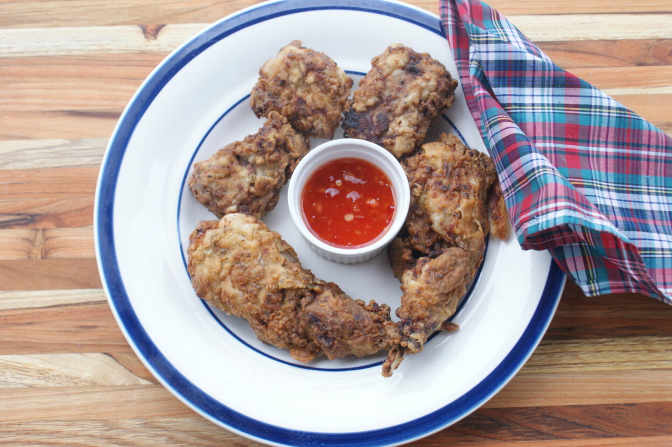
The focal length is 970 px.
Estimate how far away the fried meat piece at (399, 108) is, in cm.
58.4
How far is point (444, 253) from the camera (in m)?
0.53
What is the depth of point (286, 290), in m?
0.52
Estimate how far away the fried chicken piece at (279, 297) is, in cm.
54.6
